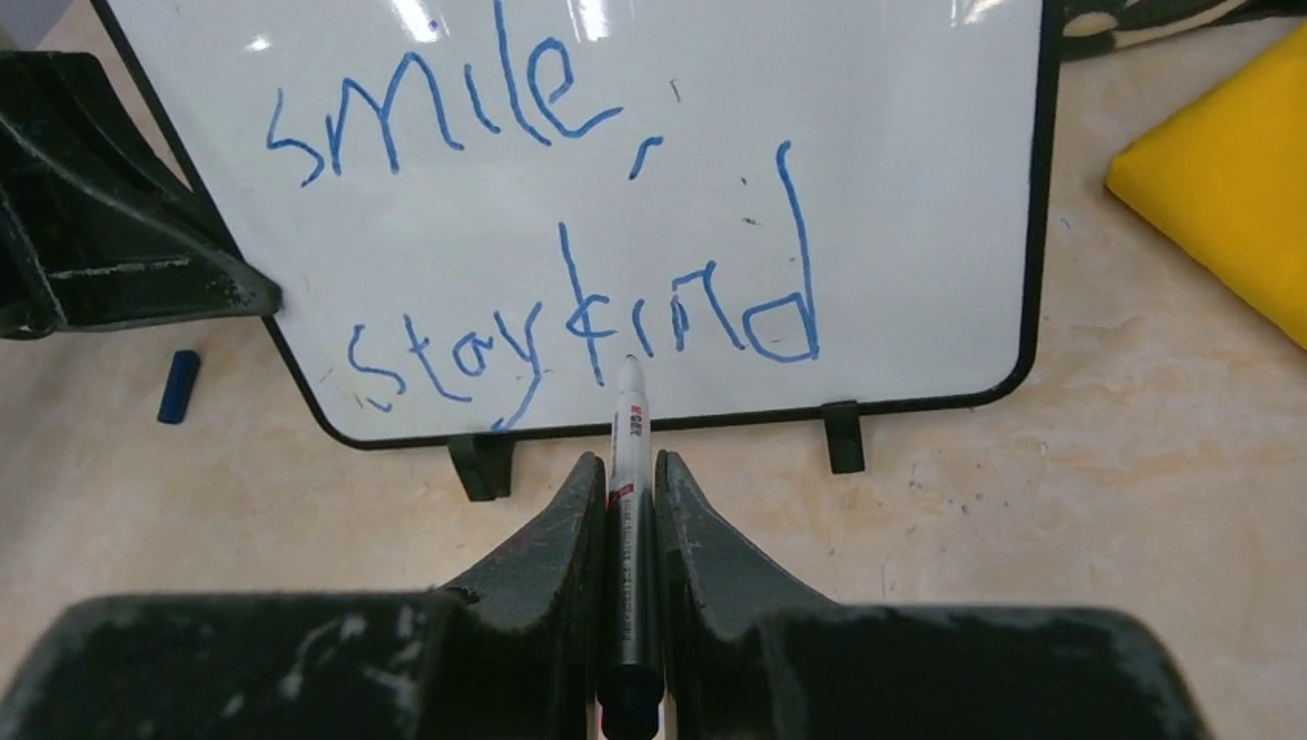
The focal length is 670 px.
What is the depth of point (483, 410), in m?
0.287
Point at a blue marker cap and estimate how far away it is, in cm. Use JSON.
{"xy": [184, 370], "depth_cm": 37.0}
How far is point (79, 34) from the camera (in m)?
0.568
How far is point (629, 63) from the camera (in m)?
0.207
